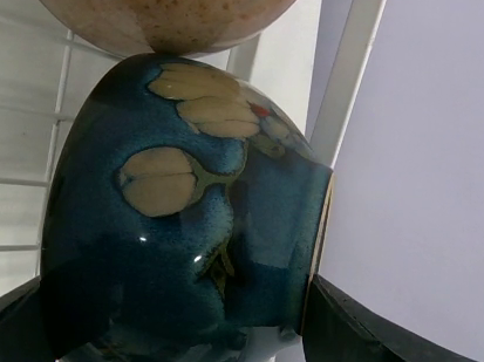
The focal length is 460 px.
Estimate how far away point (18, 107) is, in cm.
20.5
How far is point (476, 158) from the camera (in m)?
0.31
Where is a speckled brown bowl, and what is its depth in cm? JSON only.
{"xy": [181, 0], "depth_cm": 13.6}
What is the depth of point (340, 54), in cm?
18.9
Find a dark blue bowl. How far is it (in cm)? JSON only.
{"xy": [185, 205], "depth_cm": 11.2}
